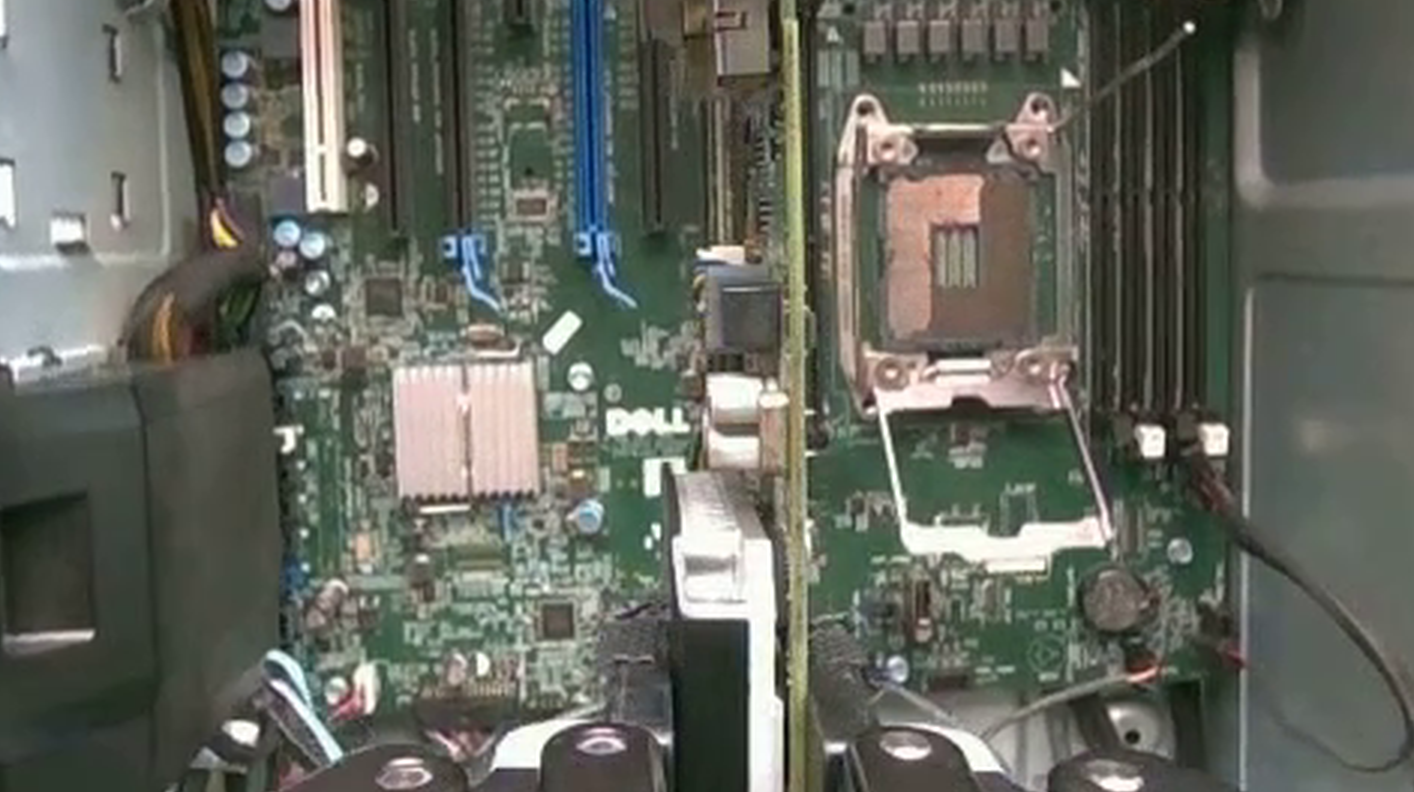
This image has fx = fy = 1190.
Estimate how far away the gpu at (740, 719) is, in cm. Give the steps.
Physical size ≈ 1.2 cm
Endpoints: (675, 722), (783, 718)
Size in the image = √((783 - 675)² + (722 - 718)²) = 108 px
Depth = focal length × physical size / size in the image = 1190 × 1.2 / 108 = 13.2 cm
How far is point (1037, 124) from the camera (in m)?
0.376
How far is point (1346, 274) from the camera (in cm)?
32.9
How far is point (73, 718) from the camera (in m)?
0.249
